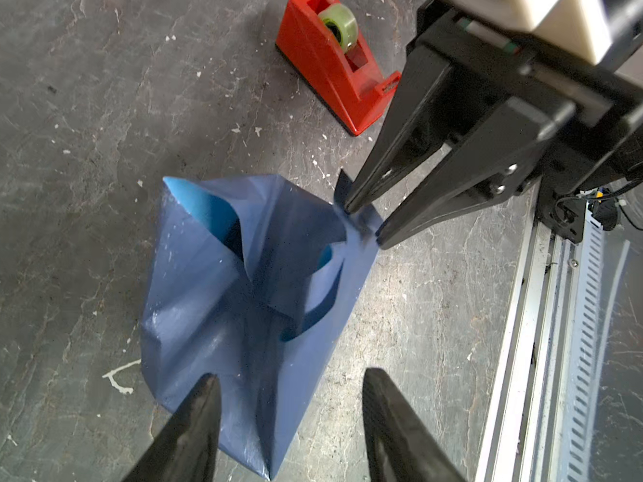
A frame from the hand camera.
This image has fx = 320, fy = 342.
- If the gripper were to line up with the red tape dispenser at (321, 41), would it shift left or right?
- For the red tape dispenser at (321, 41), it's right.
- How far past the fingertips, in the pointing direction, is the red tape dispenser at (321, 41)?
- 331 millimetres ahead.
